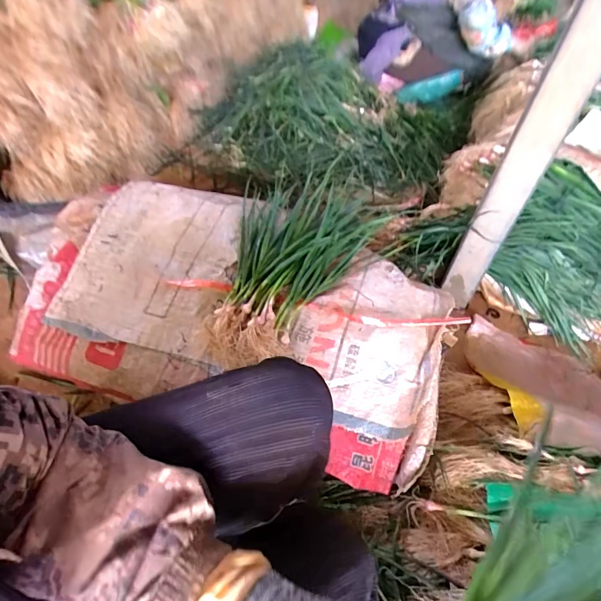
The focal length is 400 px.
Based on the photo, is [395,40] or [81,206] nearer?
[81,206]

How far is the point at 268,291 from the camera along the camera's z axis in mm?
782

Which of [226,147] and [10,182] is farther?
[226,147]

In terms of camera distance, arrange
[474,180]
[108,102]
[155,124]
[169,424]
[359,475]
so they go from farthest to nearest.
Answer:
[155,124]
[108,102]
[474,180]
[359,475]
[169,424]

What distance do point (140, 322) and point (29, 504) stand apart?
1.794ft

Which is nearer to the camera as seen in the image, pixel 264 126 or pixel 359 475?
pixel 359 475

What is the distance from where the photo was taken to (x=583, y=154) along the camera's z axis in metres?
0.964

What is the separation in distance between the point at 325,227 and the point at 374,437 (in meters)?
0.443

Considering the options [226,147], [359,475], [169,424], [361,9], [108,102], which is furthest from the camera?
[361,9]

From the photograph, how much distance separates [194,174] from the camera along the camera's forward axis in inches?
59.04

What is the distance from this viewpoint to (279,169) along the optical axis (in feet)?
4.669

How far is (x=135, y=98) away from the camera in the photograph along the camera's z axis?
1.347 meters

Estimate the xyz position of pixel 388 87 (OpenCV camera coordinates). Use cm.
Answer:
(34.7, -84.0, 156.0)

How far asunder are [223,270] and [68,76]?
741 mm

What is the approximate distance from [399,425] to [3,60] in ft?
3.919

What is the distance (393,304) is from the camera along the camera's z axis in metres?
0.754

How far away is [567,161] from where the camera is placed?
36.12 inches

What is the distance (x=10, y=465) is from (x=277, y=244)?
25.55 inches

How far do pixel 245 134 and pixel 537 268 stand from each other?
1148 mm

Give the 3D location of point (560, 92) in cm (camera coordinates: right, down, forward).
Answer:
(40.7, -32.5, 61.8)

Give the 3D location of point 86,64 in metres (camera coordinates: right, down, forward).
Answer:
(-0.597, -0.658, 1.104)

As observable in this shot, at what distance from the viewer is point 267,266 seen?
81.6 cm

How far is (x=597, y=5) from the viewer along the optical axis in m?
0.519
